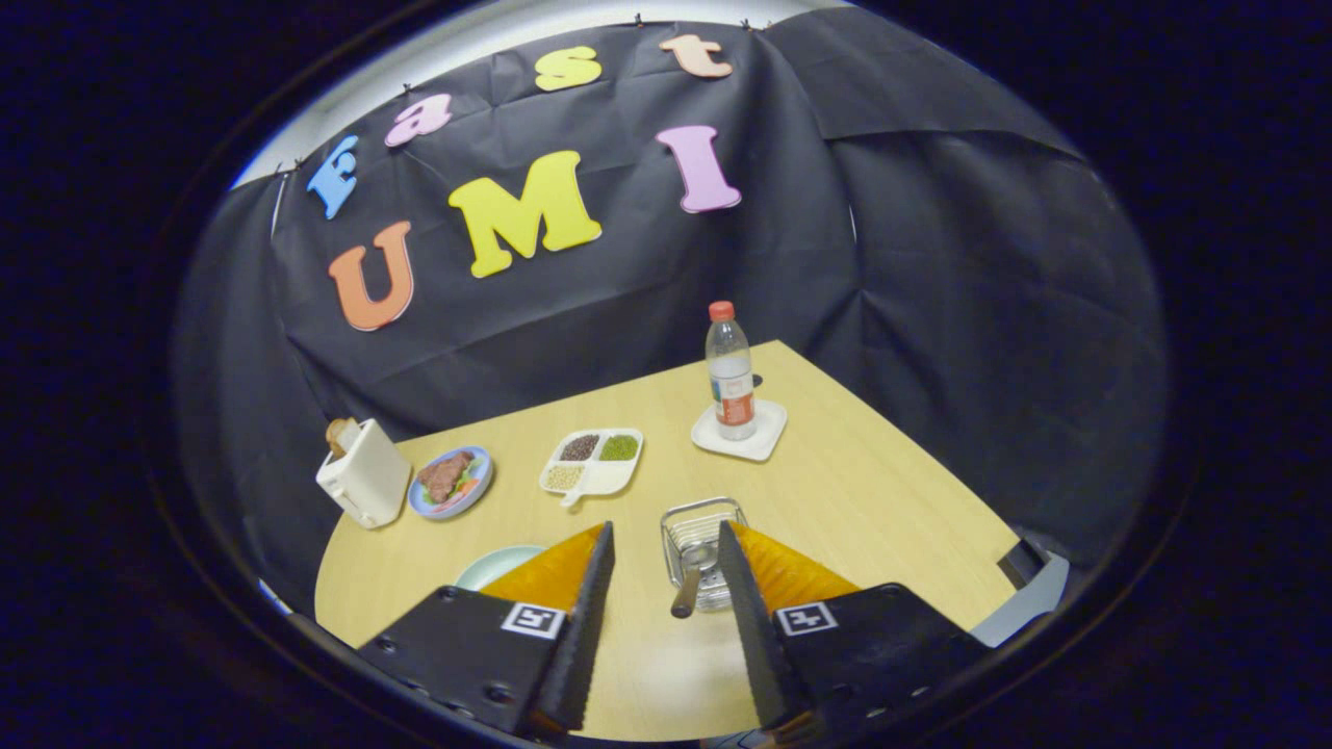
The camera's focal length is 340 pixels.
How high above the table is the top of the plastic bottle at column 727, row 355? 21.7 centimetres.
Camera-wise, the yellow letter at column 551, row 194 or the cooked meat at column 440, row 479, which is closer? The cooked meat.
